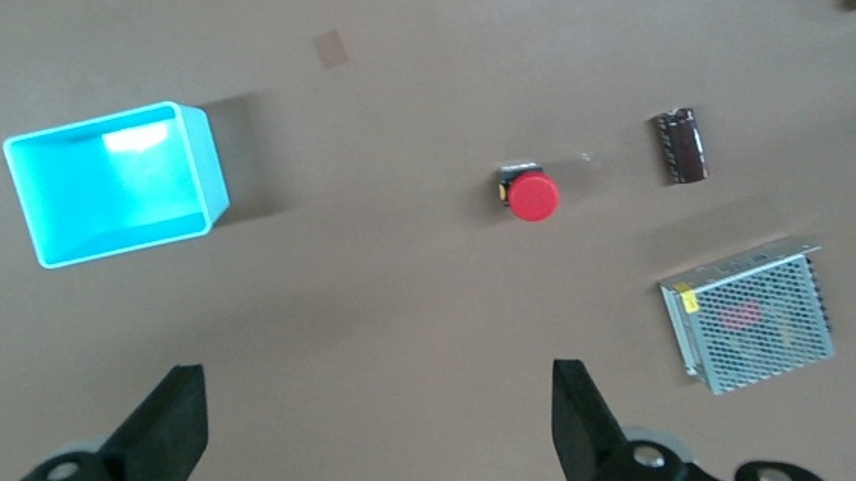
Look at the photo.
- What's the sideways correction so the jaws line up with the red button at 533,193?
- right 3.9 in
